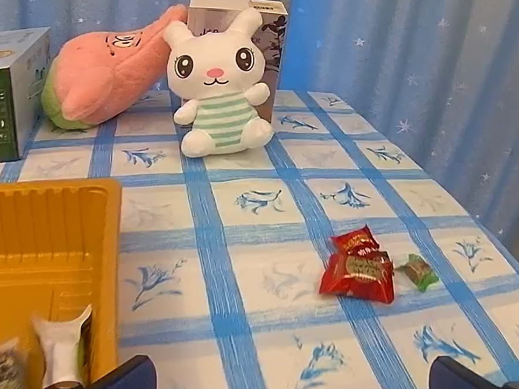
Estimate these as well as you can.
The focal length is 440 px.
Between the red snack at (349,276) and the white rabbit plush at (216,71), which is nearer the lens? The red snack.
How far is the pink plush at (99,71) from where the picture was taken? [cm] About 50 centimeters.
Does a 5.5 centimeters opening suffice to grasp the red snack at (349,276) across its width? Yes.
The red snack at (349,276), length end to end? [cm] About 6 centimeters.
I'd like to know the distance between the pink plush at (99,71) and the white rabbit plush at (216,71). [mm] About 165 millimeters.
